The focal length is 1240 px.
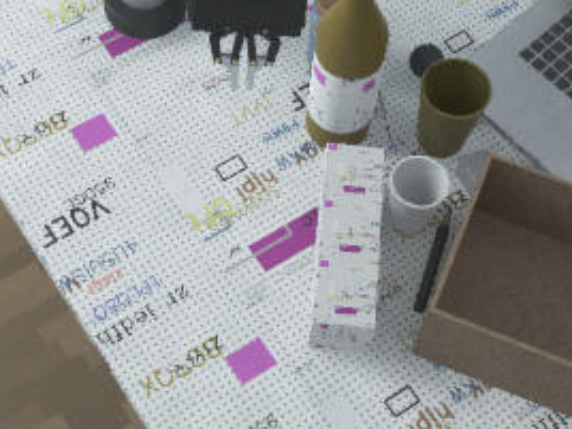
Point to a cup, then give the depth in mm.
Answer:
(415, 188), 1407 mm

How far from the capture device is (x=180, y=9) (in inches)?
58.85

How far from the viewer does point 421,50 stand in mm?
1476

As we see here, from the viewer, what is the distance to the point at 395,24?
1541 mm

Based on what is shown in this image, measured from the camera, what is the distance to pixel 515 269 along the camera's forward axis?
54.82 inches

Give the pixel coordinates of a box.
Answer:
(346, 248)

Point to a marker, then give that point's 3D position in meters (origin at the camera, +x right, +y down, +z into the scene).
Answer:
(432,265), at (0.162, 0.057, 1.377)

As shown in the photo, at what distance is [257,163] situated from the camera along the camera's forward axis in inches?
56.69

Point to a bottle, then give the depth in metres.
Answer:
(348, 58), 1.287 metres

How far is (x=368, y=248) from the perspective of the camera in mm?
1317
